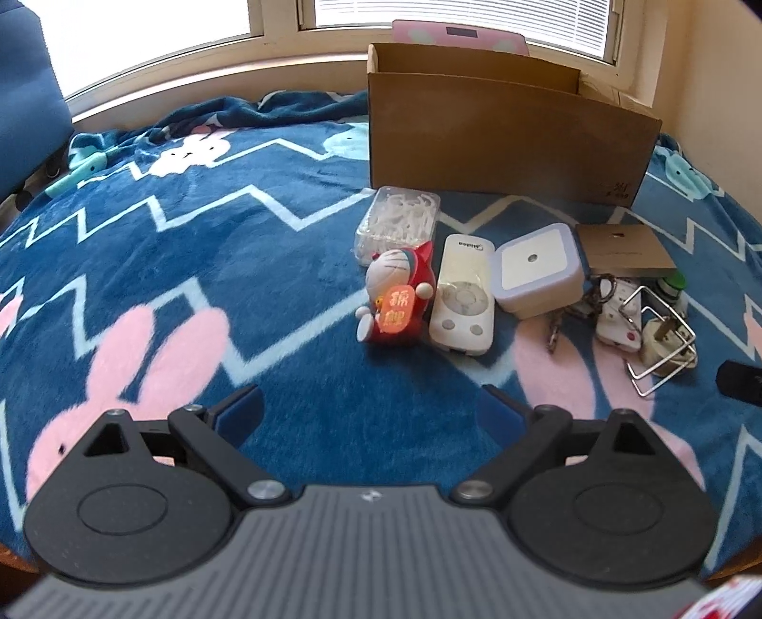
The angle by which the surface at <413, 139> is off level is 86°.
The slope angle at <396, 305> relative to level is 26°.
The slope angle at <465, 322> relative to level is 3°.
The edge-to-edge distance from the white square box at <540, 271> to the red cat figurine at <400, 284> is 4 centimetres.
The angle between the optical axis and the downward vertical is 42°.
